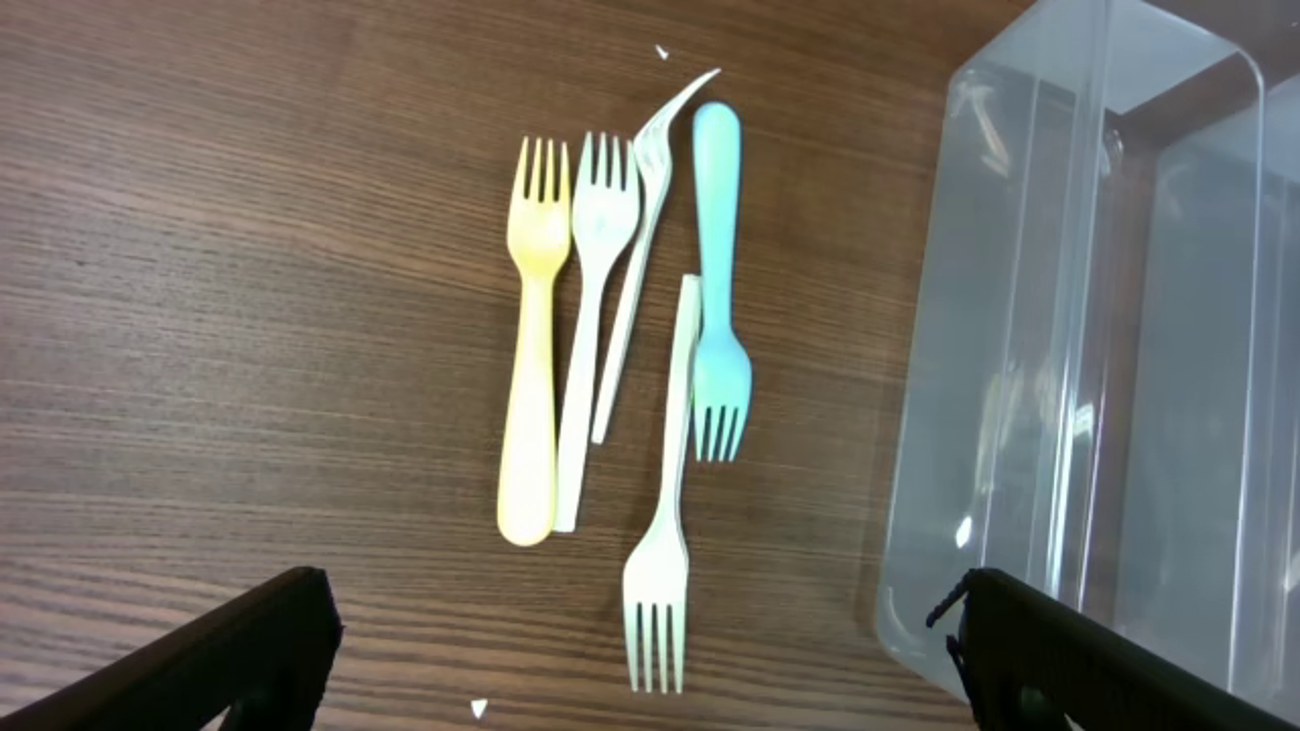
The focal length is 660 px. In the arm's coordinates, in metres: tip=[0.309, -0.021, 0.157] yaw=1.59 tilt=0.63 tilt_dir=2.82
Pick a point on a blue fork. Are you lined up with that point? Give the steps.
Blue fork: at (724, 372)
Where the gripper would land, going straight down: (544, 510)
Gap right in the image ≈ 0.072 m
Gap up in the image ≈ 0.056 m
Image right, in the arm's axes = (cos(yaw), sin(yaw)) = (cos(1.59), sin(1.59)) = (-0.019, 1.000)
Image up, in the arm's axes = (-sin(yaw), cos(yaw)) = (-1.000, -0.019)
Move = gap right × image right + gap up × image up = 0.072 × (-0.019, 1.000) + 0.056 × (-1.000, -0.019) = (-0.057, 0.071) m
Goal = tip + move = (0.309, -0.021) + (-0.057, 0.071) = (0.252, 0.050) m
Distance to move = √((-0.057)² + 0.071²) = 0.091 m
Lined up (within 0.02 m)? 0.091 ≥ 0.02, so no
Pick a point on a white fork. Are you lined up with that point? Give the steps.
White fork: at (657, 569)
Where the gripper would land, going straight down: (544, 510)
Gap right in the image ≈ 0.046 m
Gap up in the image ≈ -0.024 m
Image right, in the arm's axes = (cos(yaw), sin(yaw)) = (cos(1.59), sin(1.59)) = (-0.019, 1.000)
Image up, in the arm's axes = (-sin(yaw), cos(yaw)) = (-1.000, -0.019)
Move = gap right × image right + gap up × image up = 0.046 × (-0.019, 1.000) + (-0.024) × (-1.000, -0.019) = (0.023, 0.046) m
Goal = tip + move = (0.309, -0.021) + (0.023, 0.046) = (0.332, 0.025) m
Distance to move = √(0.023² + 0.046²) = 0.051 m
Lined up (within 0.02 m)? 0.051 ≥ 0.02, so no
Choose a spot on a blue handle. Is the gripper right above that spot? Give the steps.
Blue handle: at (716, 118)
Where the gripper would land, going straight down: (544, 510)
Gap right in the image ≈ 0.070 m
Gap up in the image ≈ 0.170 m
Image right, in the arm's axes = (cos(yaw), sin(yaw)) = (cos(1.59), sin(1.59)) = (-0.019, 1.000)
Image up, in the arm's axes = (-sin(yaw), cos(yaw)) = (-1.000, -0.019)
Move = gap right × image right + gap up × image up = 0.070 × (-0.019, 1.000) + 0.170 × (-1.000, -0.019) = (-0.171, 0.067) m
Goal = tip + move = (0.309, -0.021) + (-0.171, 0.067) = (0.138, 0.046) m
Distance to move = √((-0.171)² + 0.067²) = 0.184 m
Lined up (within 0.02 m)? 0.184 ≥ 0.02, so no
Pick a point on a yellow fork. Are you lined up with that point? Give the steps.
Yellow fork: at (539, 204)
Where the gripper would land, going straight down: (544, 510)
Gap right in the image ≈ -0.006 m
Gap up in the image ≈ 0.123 m
Image right, in the arm's axes = (cos(yaw), sin(yaw)) = (cos(1.59), sin(1.59)) = (-0.019, 1.000)
Image up, in the arm's axes = (-sin(yaw), cos(yaw)) = (-1.000, -0.019)
Move = gap right × image right + gap up × image up = -0.006 × (-0.019, 1.000) + 0.123 × (-1.000, -0.019) = (-0.123, -0.008) m
Goal = tip + move = (0.309, -0.021) + (-0.123, -0.008) = (0.186, -0.029) m
Distance to move = √((-0.123)² + (-0.008)²) = 0.123 m
Lined up (within 0.02 m)? 0.123 ≥ 0.02, so no
